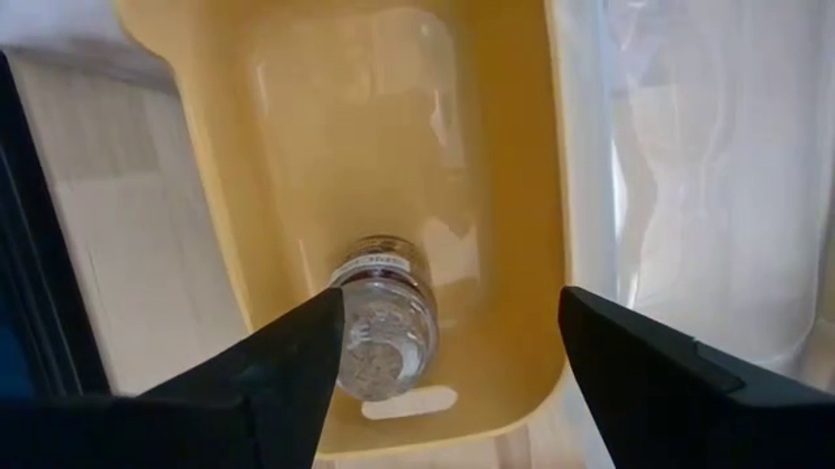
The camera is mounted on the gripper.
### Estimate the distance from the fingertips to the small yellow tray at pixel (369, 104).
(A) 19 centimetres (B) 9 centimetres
B

